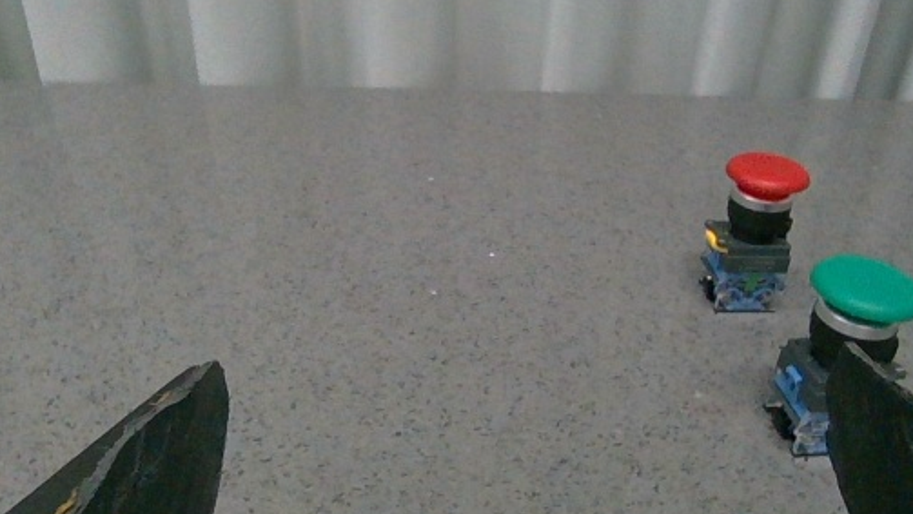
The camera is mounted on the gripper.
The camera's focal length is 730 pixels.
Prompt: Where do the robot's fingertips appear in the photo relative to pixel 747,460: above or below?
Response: above

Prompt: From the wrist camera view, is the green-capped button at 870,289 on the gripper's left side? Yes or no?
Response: no

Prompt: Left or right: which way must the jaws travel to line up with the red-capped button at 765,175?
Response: right

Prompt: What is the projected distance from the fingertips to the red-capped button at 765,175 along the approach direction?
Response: 22.7 centimeters

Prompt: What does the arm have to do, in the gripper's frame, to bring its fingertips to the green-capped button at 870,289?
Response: right 14.5 centimeters, down 8.1 centimeters, forward 13.8 centimeters

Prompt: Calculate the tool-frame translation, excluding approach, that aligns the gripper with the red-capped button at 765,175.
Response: right 14.0 centimeters, down 7.9 centimeters

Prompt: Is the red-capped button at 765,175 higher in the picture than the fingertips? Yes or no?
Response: yes

